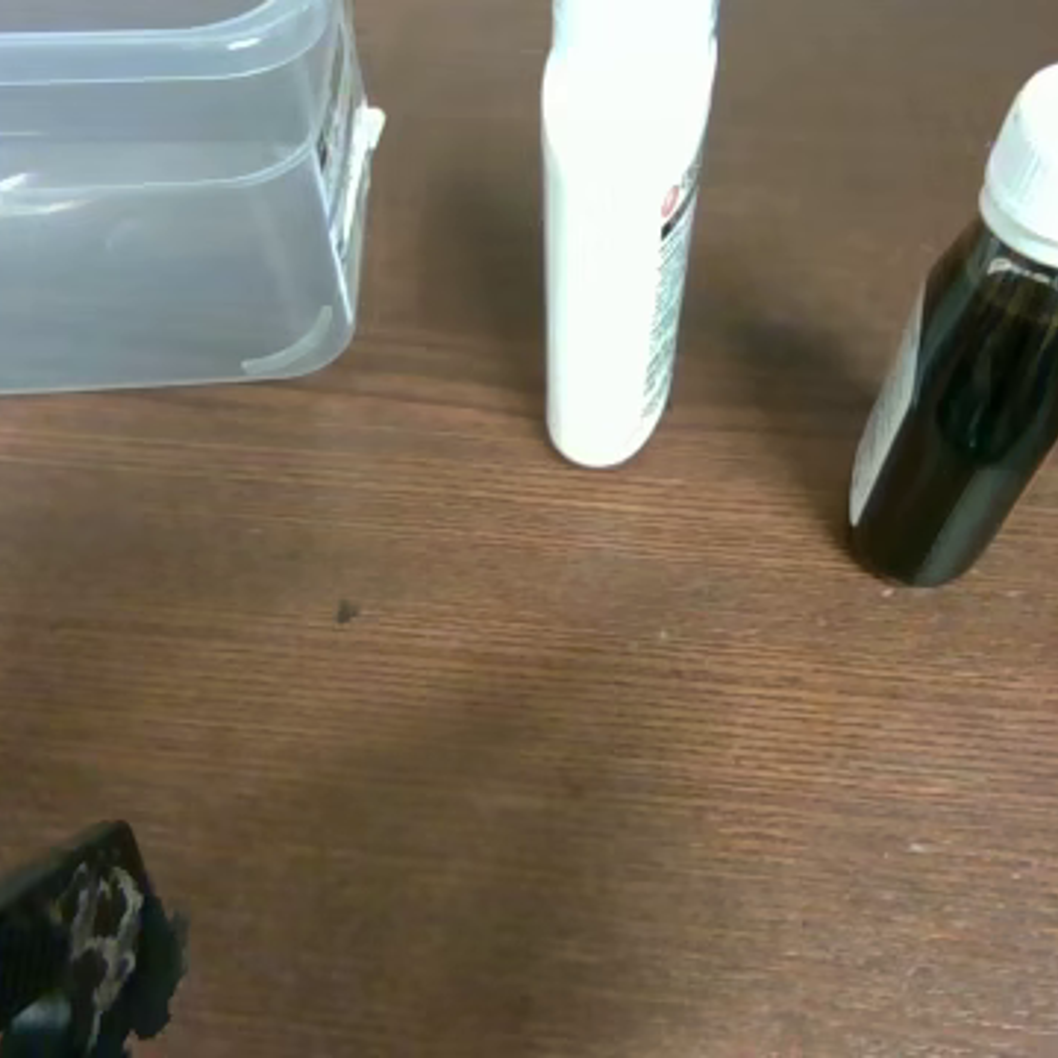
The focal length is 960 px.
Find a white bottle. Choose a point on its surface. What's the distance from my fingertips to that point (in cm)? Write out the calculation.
Where the fingertips would meet: pixel (603, 875), depth ≈ 9.5 cm
White bottle: pixel (656, 89), depth ≈ 16.7 cm
Ahead = object depth - fingertip depth = 16.7 - 9.5 = 7.2 cm
Right of the fingertips ≈ 0.9 cm
Down from the fingertips ≈ -11.1 cm
Distance = sqrt(ahead^2 + right^2 + down^2) = sqrt(7.2^2 + 0.9^2 + (-11.1)^2) = 13.3 cm
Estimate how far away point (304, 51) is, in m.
0.19
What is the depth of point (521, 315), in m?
0.28
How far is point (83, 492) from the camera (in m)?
0.24
